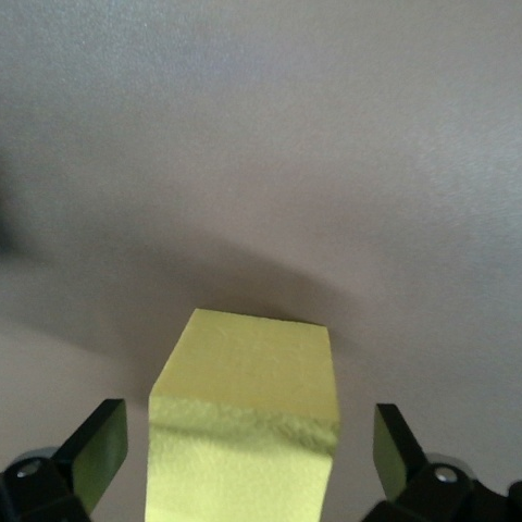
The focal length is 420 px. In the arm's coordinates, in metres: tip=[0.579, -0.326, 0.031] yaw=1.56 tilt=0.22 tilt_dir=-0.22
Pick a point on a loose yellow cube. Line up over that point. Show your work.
Loose yellow cube: at (247, 370)
Going straight down, the gripper lands at: (251, 425)
Error right in the image: about 0.001 m
Error up in the image: about 0.029 m
Image right, in the arm's axes = (cos(yaw), sin(yaw)) = (cos(1.56), sin(1.56)) = (0.011, 1.000)
Image up, in the arm's axes = (-sin(yaw), cos(yaw)) = (-1.000, 0.011)
Move = error right * image right + error up * image up = 0.001 * (0.011, 1.000) + 0.029 * (-1.000, 0.011) = (-0.029, 0.001) m
Goal = tip + move = (0.579, -0.326) + (-0.029, 0.001) = (0.550, -0.325) m
Distance to move = sqrt((-0.029)^2 + 0.001^2) = 0.029 m
Lined up to begin with (within 0.02 m)? 0.029 >= 0.02, so no
